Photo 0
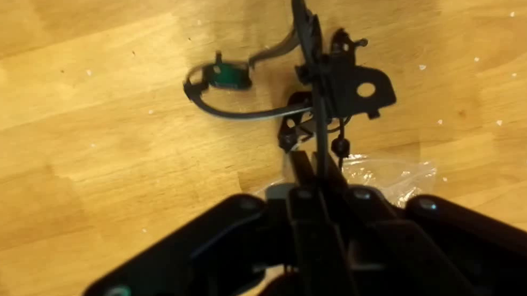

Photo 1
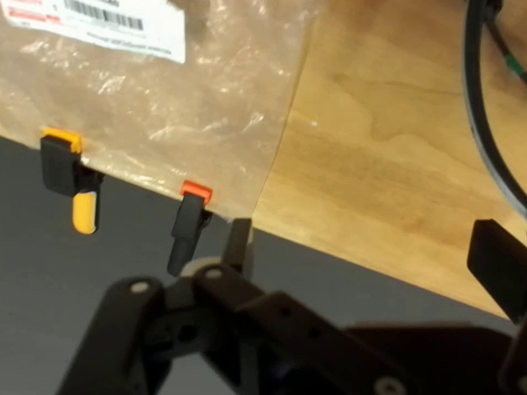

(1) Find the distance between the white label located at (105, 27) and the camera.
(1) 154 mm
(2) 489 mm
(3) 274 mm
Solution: 3
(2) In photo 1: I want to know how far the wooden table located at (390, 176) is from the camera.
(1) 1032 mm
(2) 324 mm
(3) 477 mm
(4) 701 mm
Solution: 2
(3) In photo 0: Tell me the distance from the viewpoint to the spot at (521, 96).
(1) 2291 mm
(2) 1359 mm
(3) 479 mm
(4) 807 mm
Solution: 3
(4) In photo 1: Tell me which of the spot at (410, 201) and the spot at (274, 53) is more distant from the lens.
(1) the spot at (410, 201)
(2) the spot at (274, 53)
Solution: 1
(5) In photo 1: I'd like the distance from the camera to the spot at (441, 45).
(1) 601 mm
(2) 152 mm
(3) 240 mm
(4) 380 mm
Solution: 3
